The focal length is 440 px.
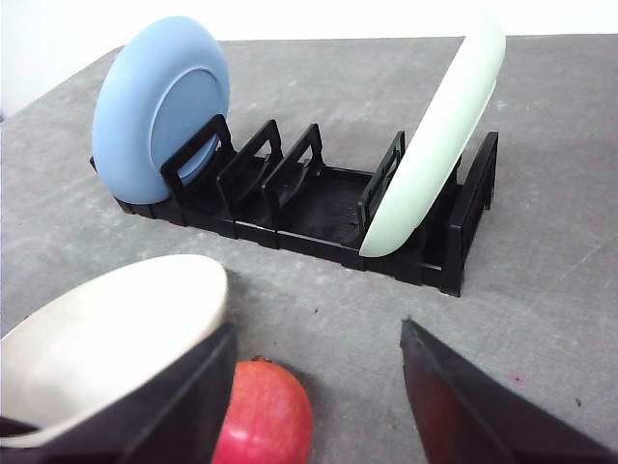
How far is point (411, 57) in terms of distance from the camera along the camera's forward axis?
650 mm

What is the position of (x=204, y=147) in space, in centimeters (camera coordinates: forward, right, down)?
(49.9, -12.9, -9.5)

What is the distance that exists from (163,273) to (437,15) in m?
0.56

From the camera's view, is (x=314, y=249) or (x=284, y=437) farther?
(x=314, y=249)

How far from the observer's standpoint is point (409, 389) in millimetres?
113

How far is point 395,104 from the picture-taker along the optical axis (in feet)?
1.87

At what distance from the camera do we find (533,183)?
1.379 ft

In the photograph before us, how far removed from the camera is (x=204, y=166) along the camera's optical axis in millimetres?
511

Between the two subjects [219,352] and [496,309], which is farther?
[496,309]

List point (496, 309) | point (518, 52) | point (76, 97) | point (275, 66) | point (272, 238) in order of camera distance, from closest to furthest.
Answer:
point (496, 309)
point (272, 238)
point (518, 52)
point (275, 66)
point (76, 97)

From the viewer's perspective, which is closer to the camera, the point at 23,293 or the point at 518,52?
the point at 23,293

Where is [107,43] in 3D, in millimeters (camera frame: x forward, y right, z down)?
(954, -456, -406)

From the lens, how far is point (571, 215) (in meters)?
0.38

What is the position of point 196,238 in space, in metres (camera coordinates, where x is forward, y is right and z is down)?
(0.467, -0.129, 0.008)

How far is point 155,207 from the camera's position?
490 mm

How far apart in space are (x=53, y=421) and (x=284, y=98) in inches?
19.43

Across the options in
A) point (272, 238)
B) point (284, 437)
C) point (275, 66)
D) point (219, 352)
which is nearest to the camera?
point (219, 352)

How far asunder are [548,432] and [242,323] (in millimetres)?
325

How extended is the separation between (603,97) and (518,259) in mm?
264

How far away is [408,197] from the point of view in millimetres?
262

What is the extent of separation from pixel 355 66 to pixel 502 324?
0.48 meters

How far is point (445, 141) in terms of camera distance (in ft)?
0.81

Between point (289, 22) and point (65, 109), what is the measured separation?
0.43 meters
